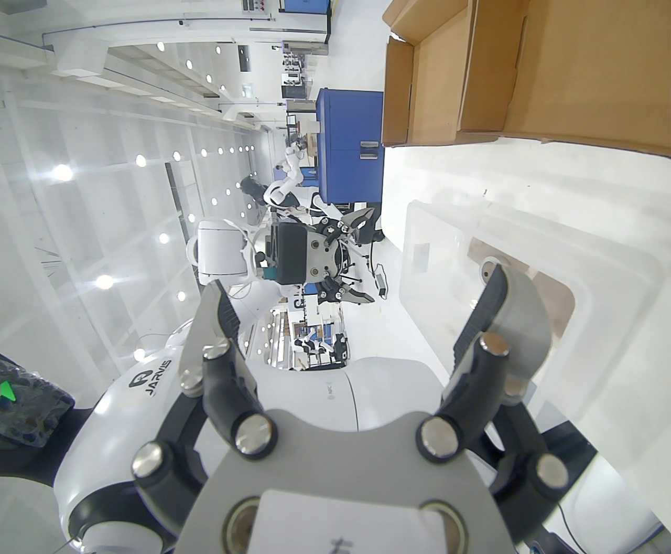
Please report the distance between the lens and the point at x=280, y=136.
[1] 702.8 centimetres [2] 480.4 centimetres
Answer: 1
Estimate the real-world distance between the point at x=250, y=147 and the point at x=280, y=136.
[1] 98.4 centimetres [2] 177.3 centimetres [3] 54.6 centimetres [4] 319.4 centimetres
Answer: 1
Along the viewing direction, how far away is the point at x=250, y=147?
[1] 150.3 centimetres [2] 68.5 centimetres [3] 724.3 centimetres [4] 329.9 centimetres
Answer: 3
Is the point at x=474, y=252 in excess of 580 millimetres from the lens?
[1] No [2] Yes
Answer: 1
